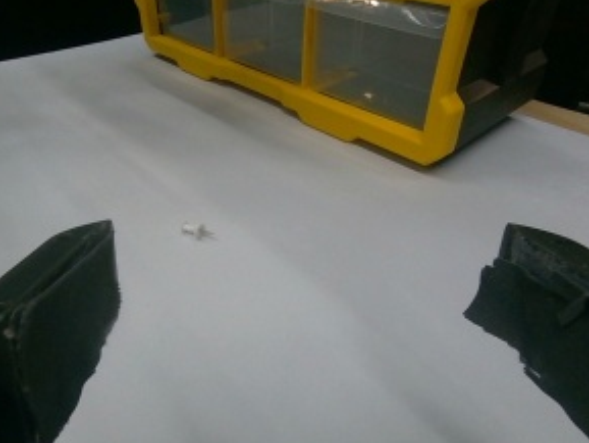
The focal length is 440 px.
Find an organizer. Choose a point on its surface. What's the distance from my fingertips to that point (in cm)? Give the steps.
Where the fingertips would meet: at (292, 245), depth ≈ 11.2 cm
Organizer: at (400, 62), depth ≈ 30.0 cm
Ahead = object depth − fingertip depth = 30.0 − 11.2 = 18.8 cm
Right of the fingertips ≈ 8.8 cm
Down from the fingertips ≈ -11.3 cm
Distance = √(ahead² + right² + down²) = √(18.8² + 8.8² + (-11.3)²) = 23.6 cm
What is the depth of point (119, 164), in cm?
33.6
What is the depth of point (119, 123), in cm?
39.2
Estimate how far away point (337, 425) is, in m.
0.17
